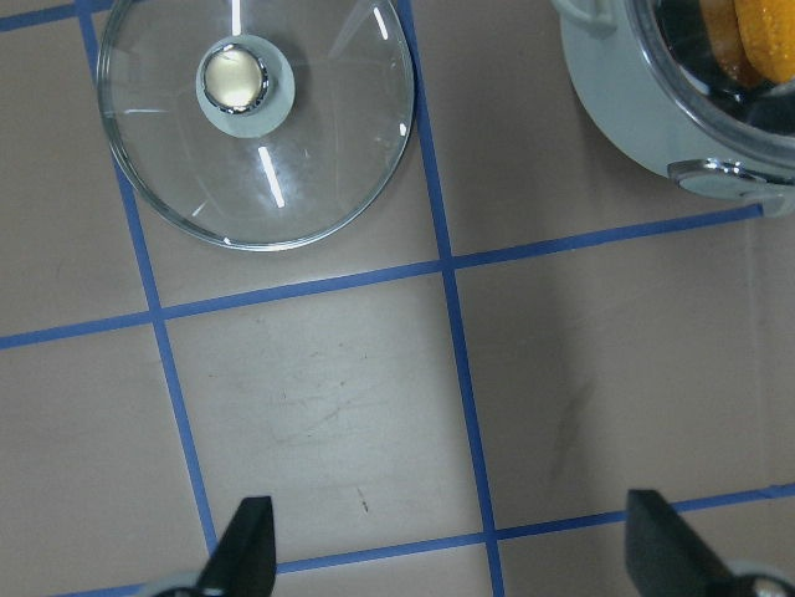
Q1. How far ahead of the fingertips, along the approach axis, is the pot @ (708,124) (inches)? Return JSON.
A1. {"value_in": 6.5}

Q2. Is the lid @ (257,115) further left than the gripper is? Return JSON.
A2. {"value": true}

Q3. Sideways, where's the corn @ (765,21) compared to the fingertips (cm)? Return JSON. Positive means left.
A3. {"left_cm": -21.3}

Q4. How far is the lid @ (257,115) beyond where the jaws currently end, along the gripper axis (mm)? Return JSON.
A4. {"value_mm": 257}

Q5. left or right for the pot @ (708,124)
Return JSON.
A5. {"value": "right"}

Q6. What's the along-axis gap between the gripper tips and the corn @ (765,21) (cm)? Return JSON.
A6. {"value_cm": 21.3}

